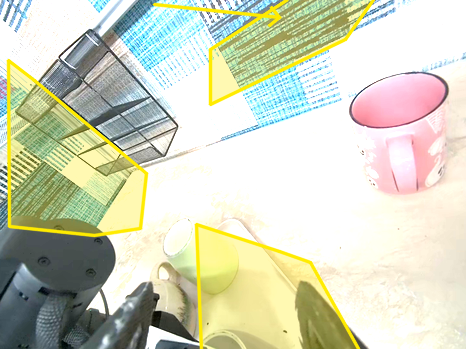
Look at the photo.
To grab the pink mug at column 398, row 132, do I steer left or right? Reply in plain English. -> The pink mug at column 398, row 132? right.
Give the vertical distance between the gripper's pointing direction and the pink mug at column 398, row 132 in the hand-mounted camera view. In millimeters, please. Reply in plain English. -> Around 22 mm up, I think.
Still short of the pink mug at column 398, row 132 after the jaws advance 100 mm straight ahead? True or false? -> true
